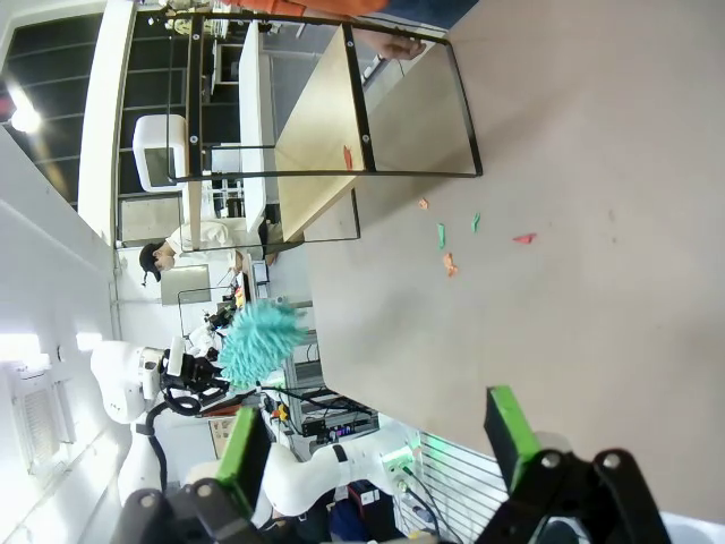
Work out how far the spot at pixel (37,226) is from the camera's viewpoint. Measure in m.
It's 2.56m away.
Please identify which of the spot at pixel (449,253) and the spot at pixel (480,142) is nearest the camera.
The nearer one is the spot at pixel (480,142).
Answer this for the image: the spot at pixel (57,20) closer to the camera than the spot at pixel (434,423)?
No.
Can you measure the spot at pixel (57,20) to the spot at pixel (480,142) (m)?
That's roughly 7.25m.
